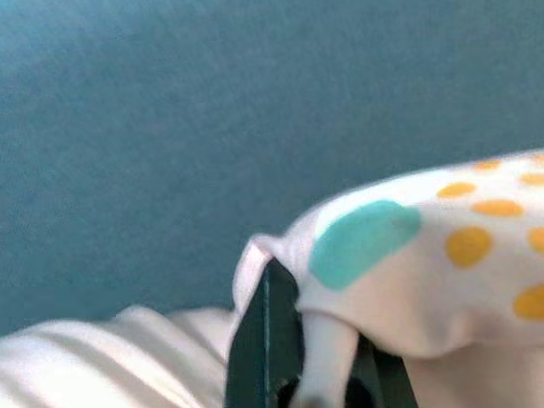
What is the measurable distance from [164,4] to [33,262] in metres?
0.17

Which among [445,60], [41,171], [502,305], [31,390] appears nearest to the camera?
[502,305]

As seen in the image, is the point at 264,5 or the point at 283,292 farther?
the point at 264,5

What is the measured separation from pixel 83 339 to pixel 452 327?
10.2 cm

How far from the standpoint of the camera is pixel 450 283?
0.218 feet

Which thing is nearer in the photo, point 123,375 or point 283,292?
point 283,292

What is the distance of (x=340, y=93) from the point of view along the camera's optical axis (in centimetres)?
26.4

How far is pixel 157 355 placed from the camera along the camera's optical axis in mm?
113

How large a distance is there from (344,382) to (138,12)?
217mm

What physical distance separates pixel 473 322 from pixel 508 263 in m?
0.01

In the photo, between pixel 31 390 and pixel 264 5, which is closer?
pixel 31 390

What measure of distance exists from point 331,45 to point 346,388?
232mm

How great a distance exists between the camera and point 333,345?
0.200 feet

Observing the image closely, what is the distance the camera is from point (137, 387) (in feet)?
0.34

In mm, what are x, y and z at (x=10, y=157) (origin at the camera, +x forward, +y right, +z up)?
(213, -146, 26)

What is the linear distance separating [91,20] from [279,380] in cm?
21.3

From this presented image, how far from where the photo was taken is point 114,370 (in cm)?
10.6

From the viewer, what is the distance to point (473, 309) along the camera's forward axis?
0.07 m

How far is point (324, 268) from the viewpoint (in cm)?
6.8

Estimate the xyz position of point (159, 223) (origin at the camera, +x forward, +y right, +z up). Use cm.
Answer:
(25.7, -7.5, -1.3)

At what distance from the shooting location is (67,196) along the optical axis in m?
0.23

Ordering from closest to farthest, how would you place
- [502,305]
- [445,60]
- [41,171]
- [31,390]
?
[502,305], [31,390], [41,171], [445,60]

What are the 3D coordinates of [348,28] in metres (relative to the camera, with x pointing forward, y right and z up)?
(0.249, 0.049, 0.114)
